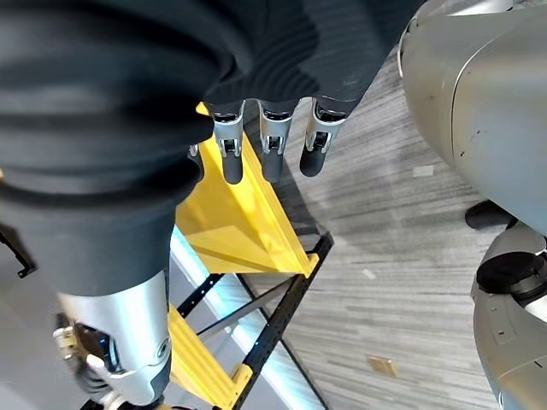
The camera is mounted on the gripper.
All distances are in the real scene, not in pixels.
What's the straight distance from the spot at (x=502, y=75) over to the spot at (x=142, y=210)? 211 mm
Which sits closer to the camera, the spot at (x=126, y=393) or the spot at (x=142, y=210), in this frame? The spot at (x=142, y=210)
What's the range from the camera to the spot at (x=225, y=99)? 89 mm
Please tell me the depth of the spot at (x=325, y=241) as seen from the camera. 799 mm
Compute the depth of the spot at (x=434, y=51) in camera coordinates. 208 mm
Less than 440 mm from the camera: is that where the spot at (x=458, y=148) is? Return a boolean. True
how far away is the spot at (x=126, y=393) from the spot at (x=225, y=99) 104 mm
Camera-to-spot at (x=502, y=75) range? 157 mm
